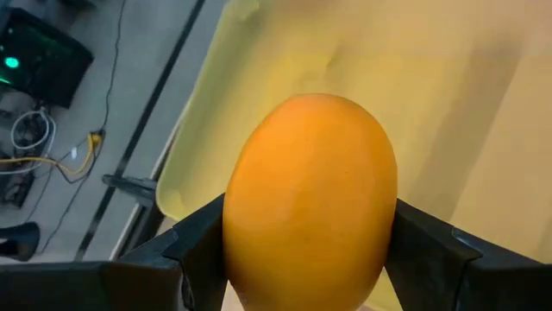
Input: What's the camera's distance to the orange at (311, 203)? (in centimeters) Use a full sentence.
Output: In camera coordinates, the orange at (311, 203) has a depth of 7.2 cm.
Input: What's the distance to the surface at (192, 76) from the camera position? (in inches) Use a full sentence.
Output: In camera coordinates, the surface at (192, 76) has a depth of 61.9 in.
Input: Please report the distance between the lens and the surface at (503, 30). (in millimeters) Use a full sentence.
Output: The surface at (503, 30) sits 185 mm from the camera.
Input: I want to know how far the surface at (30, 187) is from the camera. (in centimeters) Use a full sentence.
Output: The distance from the camera to the surface at (30, 187) is 205.3 cm.
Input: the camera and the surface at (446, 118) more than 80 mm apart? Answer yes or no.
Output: yes
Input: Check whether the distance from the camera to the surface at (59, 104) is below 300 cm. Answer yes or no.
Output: yes
